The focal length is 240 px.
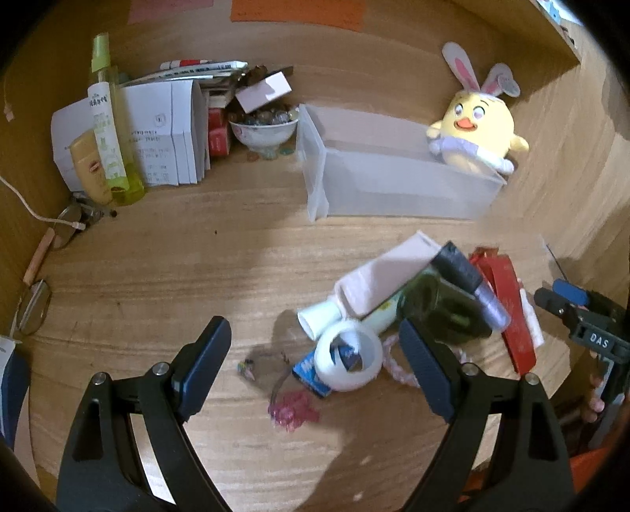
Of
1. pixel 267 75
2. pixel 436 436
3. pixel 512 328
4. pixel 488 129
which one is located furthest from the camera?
pixel 488 129

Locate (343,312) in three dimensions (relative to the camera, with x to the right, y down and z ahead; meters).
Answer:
(0.019, 0.039, 0.157)

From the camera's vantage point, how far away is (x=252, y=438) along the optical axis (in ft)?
0.35

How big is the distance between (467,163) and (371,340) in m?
0.33

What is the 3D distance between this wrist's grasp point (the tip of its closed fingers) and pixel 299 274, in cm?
6.9

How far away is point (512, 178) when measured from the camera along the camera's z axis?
0.35m

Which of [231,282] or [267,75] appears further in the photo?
[267,75]

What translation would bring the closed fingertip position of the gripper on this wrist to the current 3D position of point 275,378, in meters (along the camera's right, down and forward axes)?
(-0.024, 0.044, 0.007)

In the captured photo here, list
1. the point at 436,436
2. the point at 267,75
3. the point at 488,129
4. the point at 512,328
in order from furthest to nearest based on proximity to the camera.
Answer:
the point at 488,129 → the point at 267,75 → the point at 512,328 → the point at 436,436

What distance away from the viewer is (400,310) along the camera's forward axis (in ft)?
0.52

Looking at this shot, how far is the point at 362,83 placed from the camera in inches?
13.55

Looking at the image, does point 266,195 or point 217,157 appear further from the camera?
point 217,157

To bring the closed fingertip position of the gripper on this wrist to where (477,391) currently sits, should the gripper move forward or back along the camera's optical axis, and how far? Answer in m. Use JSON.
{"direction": "back", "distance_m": 0.078}

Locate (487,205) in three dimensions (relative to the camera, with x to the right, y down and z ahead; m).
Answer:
(0.241, -0.067, 0.269)

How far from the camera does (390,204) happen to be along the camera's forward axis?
24.7 cm

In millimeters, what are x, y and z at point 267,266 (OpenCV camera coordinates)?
(-39, 10, 197)

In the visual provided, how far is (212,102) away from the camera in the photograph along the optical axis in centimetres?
23.8

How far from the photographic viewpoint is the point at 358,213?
0.25 m

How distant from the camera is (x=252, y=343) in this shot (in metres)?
0.15

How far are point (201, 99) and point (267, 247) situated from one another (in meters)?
0.19

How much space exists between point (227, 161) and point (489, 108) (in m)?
0.45

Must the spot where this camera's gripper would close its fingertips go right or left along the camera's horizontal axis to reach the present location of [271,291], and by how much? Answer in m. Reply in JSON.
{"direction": "left", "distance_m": 0.033}

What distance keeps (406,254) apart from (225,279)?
15.1 centimetres

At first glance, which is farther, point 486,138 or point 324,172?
point 486,138

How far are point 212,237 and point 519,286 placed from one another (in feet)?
1.11

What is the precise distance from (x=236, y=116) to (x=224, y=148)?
2.01 inches

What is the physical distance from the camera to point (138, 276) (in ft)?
0.56
